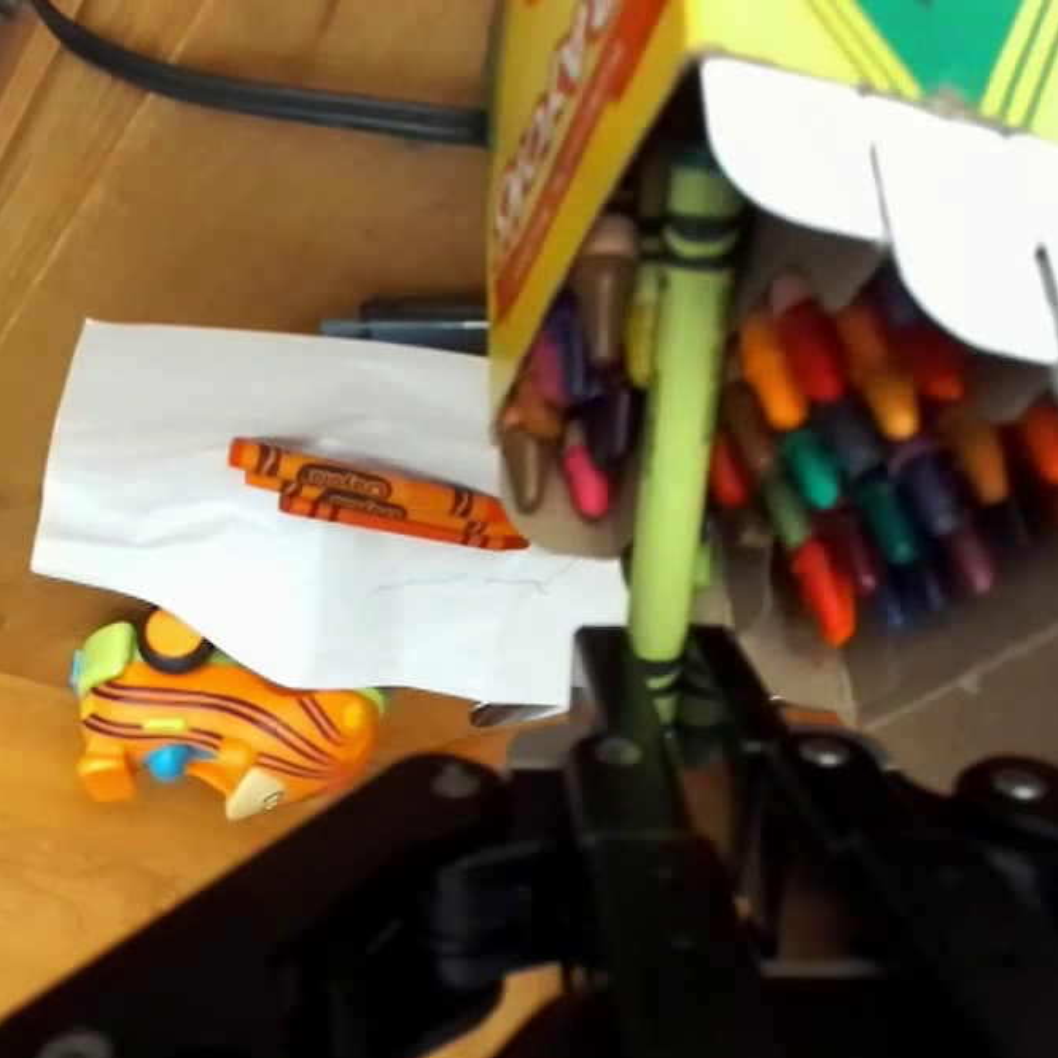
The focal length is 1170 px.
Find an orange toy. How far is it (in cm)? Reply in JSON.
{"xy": [185, 718], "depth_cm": 44.0}
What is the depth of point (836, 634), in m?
0.147
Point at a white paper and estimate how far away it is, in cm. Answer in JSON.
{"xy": [341, 606], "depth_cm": 41.4}
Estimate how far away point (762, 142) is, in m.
0.106
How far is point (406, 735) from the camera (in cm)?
56.6
